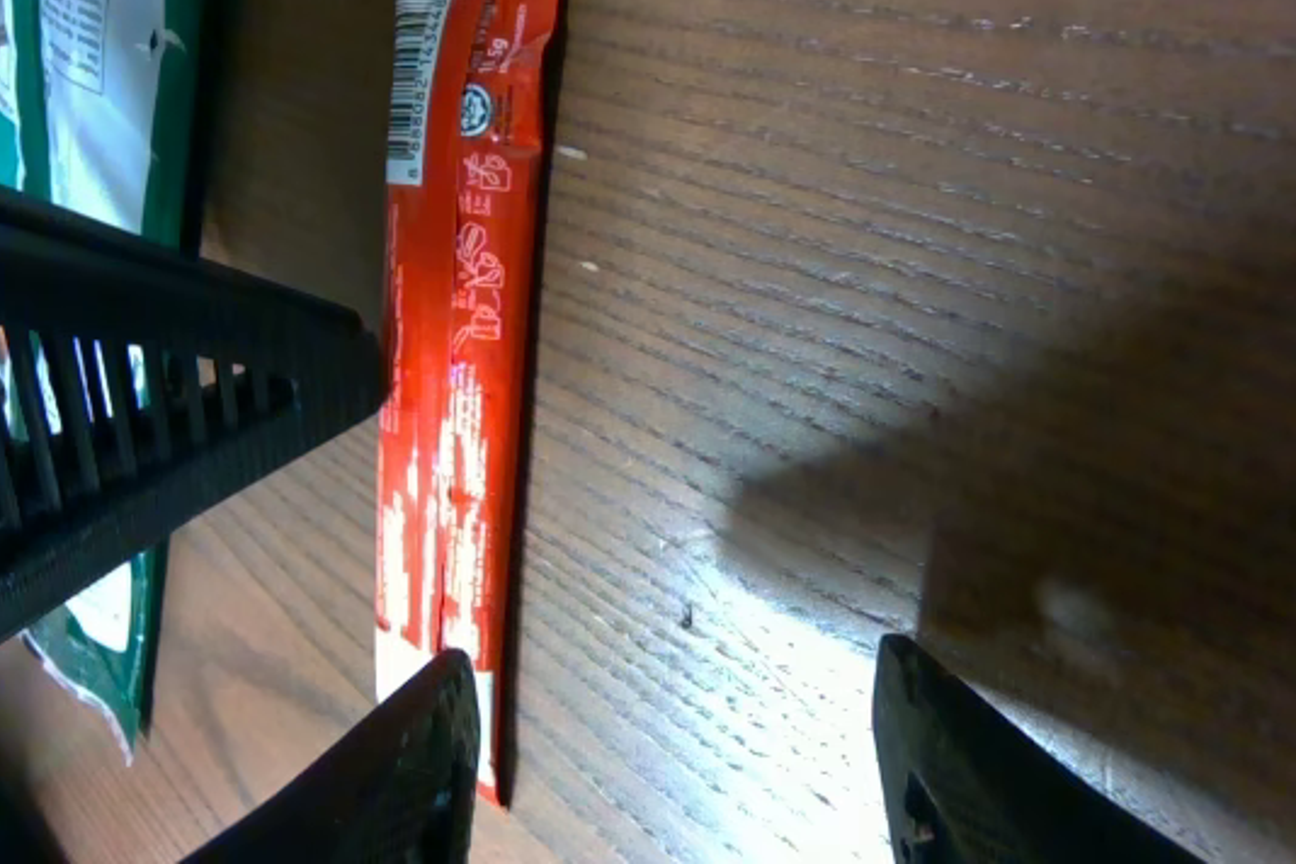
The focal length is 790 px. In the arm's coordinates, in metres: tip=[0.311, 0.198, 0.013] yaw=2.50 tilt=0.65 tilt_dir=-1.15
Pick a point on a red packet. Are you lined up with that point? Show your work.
Red packet: at (462, 175)
Going straight down, the gripper lands at: (755, 641)
Offset right in the image ~ -0.048 m
Offset up in the image ~ 0.069 m
Image right, in the arm's axes = (cos(yaw), sin(yaw)) = (cos(2.50), sin(2.50)) = (-0.801, 0.598)
Image up, in the arm's axes = (-sin(yaw), cos(yaw)) = (-0.598, -0.801)
Move = offset right * image right + offset up * image up = -0.048 * (-0.801, 0.598) + 0.069 * (-0.598, -0.801) = (-0.003, -0.084) m
New position = tip + move = (0.311, 0.198) + (-0.003, -0.084) = (0.308, 0.114) m
Distance to move = sqrt((-0.003)**2 + (-0.084)**2) = 0.084 m
Lined up (within 0.02 m)? 0.084 >= 0.02, so no
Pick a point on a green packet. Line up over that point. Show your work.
Green packet: at (69, 61)
Going straight down, the gripper lands at: (755, 641)
Offset right in the image ~ -0.167 m
Offset up in the image ~ 0.105 m
Image right, in the arm's axes = (cos(yaw), sin(yaw)) = (cos(2.50), sin(2.50)) = (-0.801, 0.598)
Image up, in the arm's axes = (-sin(yaw), cos(yaw)) = (-0.598, -0.801)
Move = offset right * image right + offset up * image up = -0.167 * (-0.801, 0.598) + 0.105 * (-0.598, -0.801) = (0.071, -0.184) m
New position = tip + move = (0.311, 0.198) + (0.071, -0.184) = (0.382, 0.014) m
Distance to move = sqrt(0.071**2 + (-0.184)**2) = 0.197 m
Already lined up (within 0.02 m)? 0.197 >= 0.02, so no
